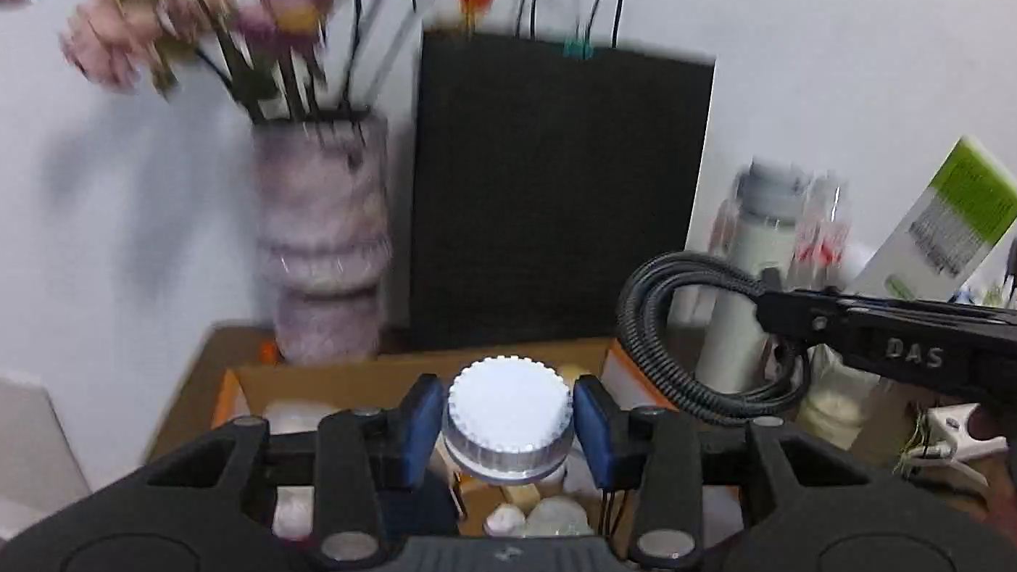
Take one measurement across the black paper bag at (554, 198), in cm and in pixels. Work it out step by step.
Physical size ~ 25.1 cm
Edge pixels: (411, 188), (692, 209)
Size in the image = sqrt((692 - 411)**2 + (209 - 188)**2) = 282 px
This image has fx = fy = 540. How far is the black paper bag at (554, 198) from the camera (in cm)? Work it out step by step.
Depth = focal length * physical size / size in the image = 540 * 25.1 / 282 = 48.1 cm
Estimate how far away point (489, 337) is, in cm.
50.7
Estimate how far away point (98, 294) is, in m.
0.537
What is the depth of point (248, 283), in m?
0.567
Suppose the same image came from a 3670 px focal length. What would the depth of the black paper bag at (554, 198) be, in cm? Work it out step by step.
Depth = focal length * physical size / size in the image = 3670 * 25.1 / 282 = 326.7 cm
